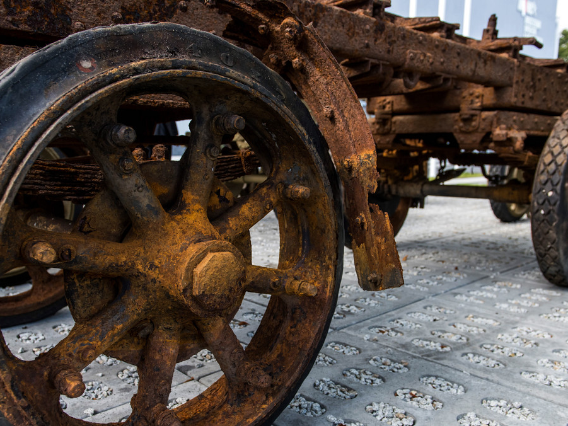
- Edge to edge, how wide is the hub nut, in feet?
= 0.4
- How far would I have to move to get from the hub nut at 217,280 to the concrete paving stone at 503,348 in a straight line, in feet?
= 4.0
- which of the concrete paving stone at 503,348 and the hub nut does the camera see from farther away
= concrete paving stone
